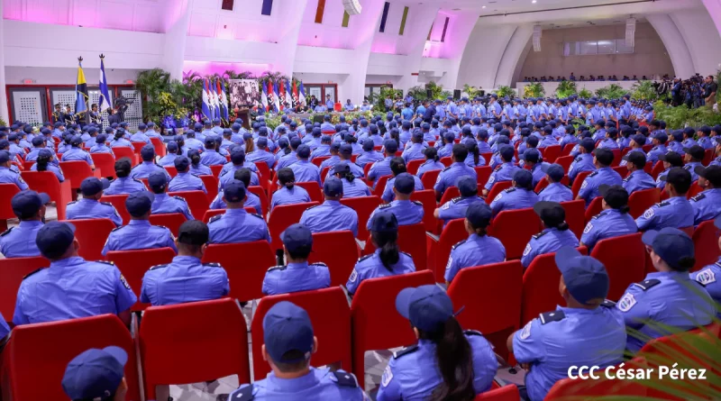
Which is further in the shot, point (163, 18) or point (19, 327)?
point (163, 18)

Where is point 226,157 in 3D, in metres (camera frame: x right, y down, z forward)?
(-2.43, -0.78, 9.41)

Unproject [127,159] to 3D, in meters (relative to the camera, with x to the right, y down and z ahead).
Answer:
(-2.72, -0.47, 6.07)

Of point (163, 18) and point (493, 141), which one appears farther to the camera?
point (163, 18)

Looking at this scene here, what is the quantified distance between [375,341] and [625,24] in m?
38.9

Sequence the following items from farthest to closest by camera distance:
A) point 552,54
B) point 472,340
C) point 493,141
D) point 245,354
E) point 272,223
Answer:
point 552,54, point 493,141, point 272,223, point 245,354, point 472,340

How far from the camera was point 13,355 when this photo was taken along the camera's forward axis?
2449mm

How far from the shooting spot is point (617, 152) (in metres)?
8.94

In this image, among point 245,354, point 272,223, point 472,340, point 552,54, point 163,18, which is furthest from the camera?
point 552,54

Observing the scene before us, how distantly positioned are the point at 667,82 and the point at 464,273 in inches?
1044

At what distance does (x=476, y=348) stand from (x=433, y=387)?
0.86 feet

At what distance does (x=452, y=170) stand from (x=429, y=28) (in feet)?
84.9

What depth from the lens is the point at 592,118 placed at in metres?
16.2

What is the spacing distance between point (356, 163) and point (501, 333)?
17.7ft

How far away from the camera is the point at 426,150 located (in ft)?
24.8

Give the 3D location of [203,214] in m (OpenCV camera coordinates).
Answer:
(-1.84, 0.16, 6.09)

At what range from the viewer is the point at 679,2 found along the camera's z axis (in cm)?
2703

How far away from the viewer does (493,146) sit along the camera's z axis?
992cm

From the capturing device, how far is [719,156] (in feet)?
24.3

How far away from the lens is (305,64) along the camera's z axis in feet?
81.1

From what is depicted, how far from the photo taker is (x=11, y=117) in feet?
50.6

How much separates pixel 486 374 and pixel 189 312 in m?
1.48

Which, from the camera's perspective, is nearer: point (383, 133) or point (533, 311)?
point (533, 311)
